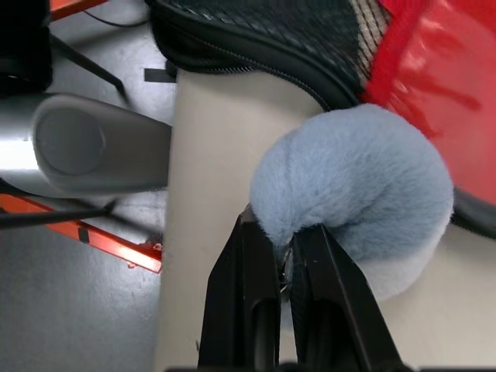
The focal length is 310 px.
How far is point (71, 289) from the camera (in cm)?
85.6
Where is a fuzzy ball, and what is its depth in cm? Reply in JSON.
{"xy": [356, 187], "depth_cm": 7.8}
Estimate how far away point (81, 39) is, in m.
0.883
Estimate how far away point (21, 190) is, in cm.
23.9
